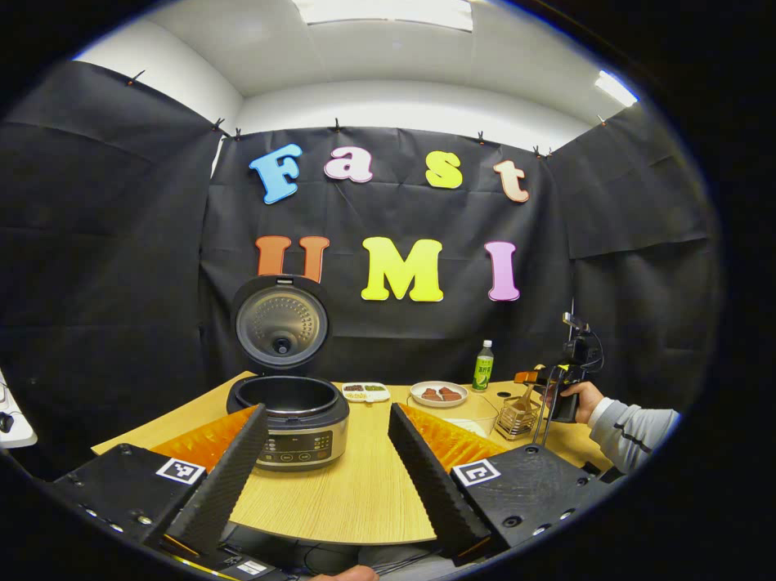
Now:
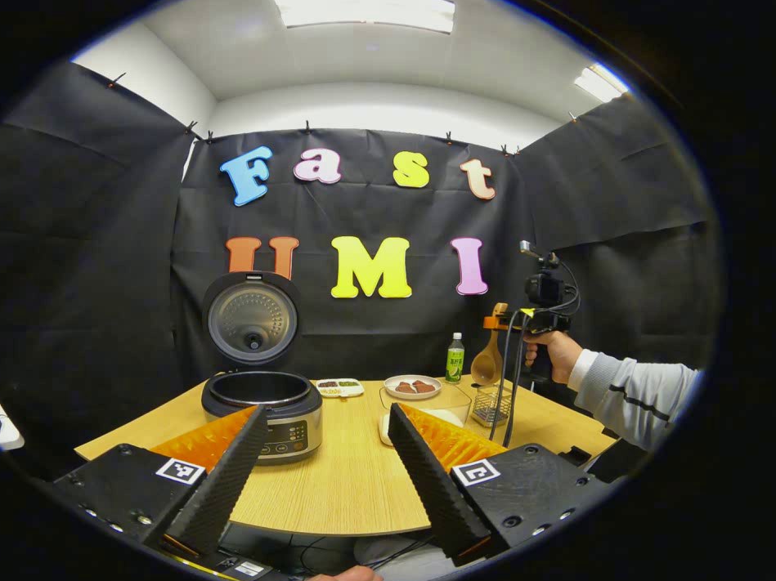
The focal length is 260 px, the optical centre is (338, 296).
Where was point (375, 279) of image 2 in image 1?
[407, 281]
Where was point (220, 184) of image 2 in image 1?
[249, 181]
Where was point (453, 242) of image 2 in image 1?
[486, 246]
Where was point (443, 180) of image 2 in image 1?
[476, 181]
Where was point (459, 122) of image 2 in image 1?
[491, 121]
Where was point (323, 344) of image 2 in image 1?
[352, 347]
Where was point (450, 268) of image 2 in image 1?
[482, 273]
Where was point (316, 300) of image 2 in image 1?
[346, 301]
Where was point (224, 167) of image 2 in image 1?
[253, 164]
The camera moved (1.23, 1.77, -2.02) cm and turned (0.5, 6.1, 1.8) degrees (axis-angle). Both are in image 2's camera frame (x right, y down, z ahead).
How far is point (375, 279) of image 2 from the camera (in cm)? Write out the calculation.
In image 1: (407, 281)
Lens distortion: small
Without the rotation = (407, 281) rotated by (-0.5, -6.1, -1.8) degrees = (378, 282)
Parallax in x = 378 - 375 = 3 px, too small to triangulate
Depth ≈ 115.2 cm
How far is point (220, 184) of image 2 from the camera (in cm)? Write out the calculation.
In image 1: (249, 181)
Lens distortion: too large to triangulate
Depth ≈ 112.4 cm
